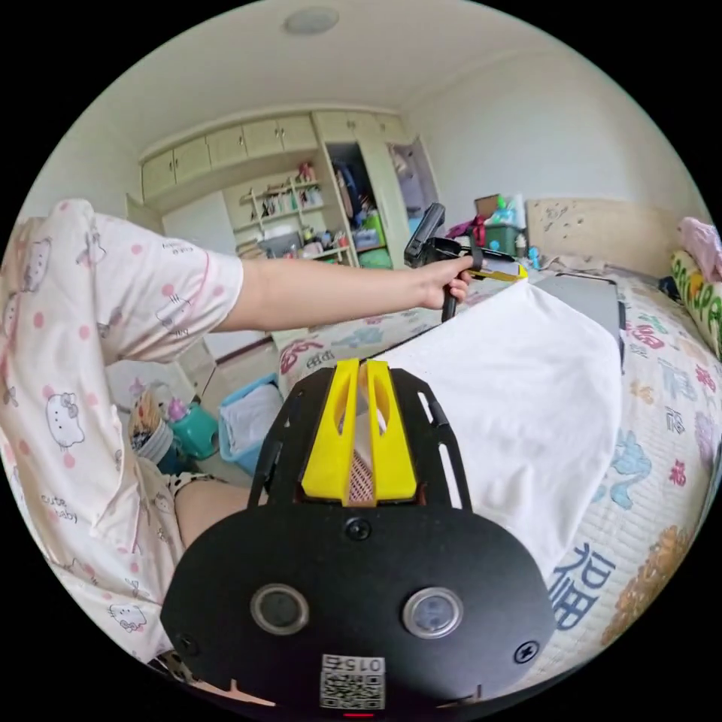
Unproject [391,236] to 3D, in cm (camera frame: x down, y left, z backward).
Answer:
(-367.1, -85.4, -513.0)

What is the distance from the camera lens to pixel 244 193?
421.8 cm

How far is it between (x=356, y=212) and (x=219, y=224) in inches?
149.48

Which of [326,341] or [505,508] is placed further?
[326,341]

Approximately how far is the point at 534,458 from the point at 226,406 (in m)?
2.54

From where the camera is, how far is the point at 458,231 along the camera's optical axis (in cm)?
407.3

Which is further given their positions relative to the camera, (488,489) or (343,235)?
(343,235)

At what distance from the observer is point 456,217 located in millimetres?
4634

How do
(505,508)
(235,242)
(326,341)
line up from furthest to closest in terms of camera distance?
(235,242)
(326,341)
(505,508)

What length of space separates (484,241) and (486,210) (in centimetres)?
103.3

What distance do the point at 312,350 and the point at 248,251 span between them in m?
4.24

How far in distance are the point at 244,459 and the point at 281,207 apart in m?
6.23

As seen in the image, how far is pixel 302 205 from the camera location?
4.81m

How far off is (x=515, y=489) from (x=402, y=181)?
781.3cm

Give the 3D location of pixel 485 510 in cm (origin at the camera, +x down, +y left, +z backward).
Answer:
(31.1, -28.2, -37.3)

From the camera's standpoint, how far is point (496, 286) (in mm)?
2197

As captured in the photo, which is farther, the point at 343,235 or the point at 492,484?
the point at 343,235

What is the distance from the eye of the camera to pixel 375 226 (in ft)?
16.74

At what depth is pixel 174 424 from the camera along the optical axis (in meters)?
2.07

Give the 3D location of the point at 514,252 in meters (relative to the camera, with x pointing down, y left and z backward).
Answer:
(-2.472, -3.198, -3.358)

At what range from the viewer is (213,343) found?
5.38 meters

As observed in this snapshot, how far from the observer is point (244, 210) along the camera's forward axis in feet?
14.56

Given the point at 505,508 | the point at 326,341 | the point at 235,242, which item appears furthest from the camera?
the point at 235,242
